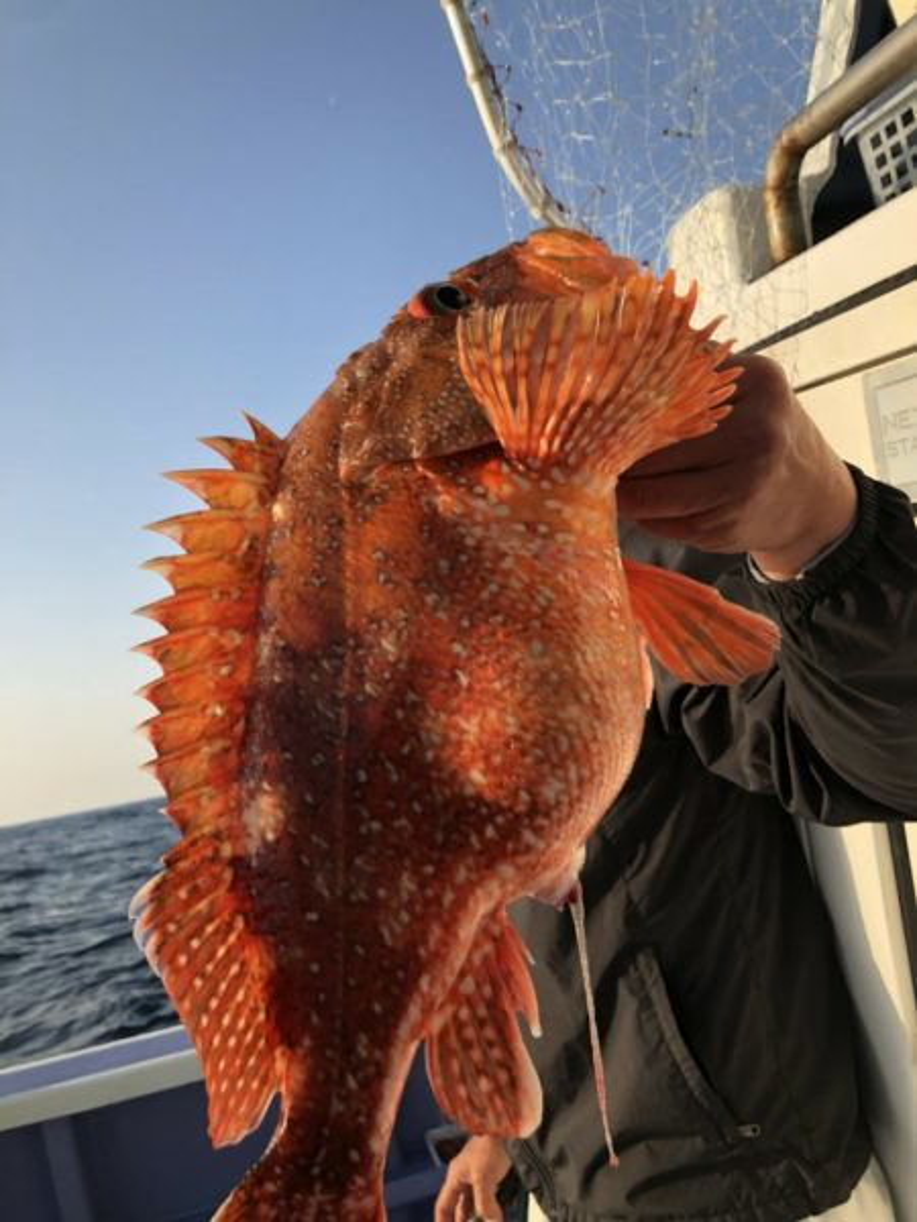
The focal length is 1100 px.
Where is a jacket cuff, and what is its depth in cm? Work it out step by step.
Pixel: (830, 561)
Opposite edges: (775, 607), (879, 485)
Size in pixels = sqrt((879 - 775)^2 + (607 - 485)^2) = 160 px
Real size: about 8.1 cm
Distance = focal length * real size / size in pixels = 1100 * 8.1 / 160 = 55.7 cm
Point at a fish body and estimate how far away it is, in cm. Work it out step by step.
Pixel: (414, 703)
Opposite edges: (259, 1216), (553, 231)
Size in pixels = sqrt((553 - 259)^2 + (1216 - 231)^2) = 1028 px
Real size: about 40.5 cm
Distance = focal length * real size / size in pixels = 1100 * 40.5 / 1028 = 43.3 cm
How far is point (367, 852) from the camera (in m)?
0.424
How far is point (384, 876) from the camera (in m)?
0.423
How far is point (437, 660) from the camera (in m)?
0.429
